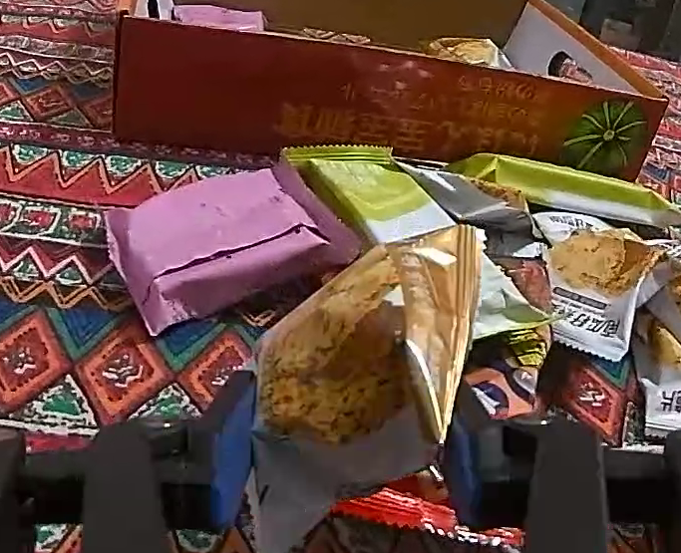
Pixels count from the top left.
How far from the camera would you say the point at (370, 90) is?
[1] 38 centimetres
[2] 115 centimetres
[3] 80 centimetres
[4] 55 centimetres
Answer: 1
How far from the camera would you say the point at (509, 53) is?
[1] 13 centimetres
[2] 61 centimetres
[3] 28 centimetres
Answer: 2
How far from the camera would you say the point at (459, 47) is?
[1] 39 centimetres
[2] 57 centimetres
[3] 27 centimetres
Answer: 2
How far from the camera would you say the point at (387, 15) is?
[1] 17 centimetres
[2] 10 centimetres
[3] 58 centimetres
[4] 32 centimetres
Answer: 3
